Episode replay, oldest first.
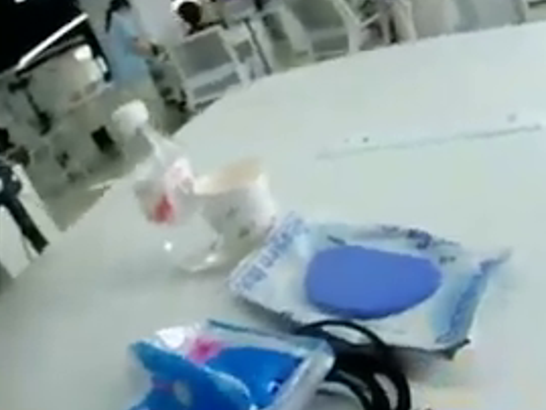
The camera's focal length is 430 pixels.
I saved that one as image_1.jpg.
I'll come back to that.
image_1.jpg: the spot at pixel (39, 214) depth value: 77.9 in
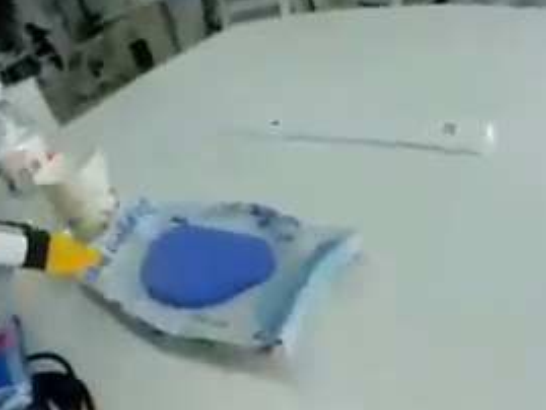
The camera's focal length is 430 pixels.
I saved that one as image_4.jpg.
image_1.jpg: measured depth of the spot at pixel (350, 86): 32.4 in
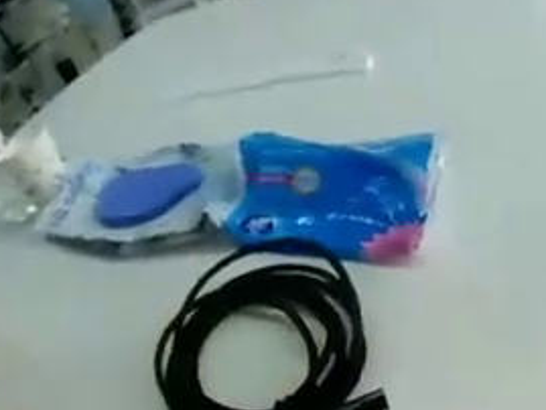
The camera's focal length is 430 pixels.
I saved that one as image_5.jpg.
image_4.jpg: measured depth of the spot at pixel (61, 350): 10.9 in
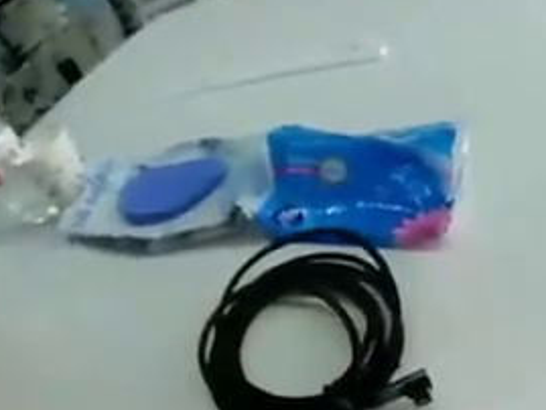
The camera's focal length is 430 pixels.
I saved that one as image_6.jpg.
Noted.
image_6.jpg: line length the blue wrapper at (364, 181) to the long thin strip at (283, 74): 9.7 in
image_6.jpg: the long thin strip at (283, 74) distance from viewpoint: 18.7 in
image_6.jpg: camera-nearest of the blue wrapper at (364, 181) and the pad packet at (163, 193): the blue wrapper
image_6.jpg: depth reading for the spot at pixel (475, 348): 7.0 in
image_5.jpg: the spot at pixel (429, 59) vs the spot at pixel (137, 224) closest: the spot at pixel (137, 224)
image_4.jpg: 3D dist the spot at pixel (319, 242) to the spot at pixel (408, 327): 3.4 in
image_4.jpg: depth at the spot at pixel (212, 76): 29.3 in
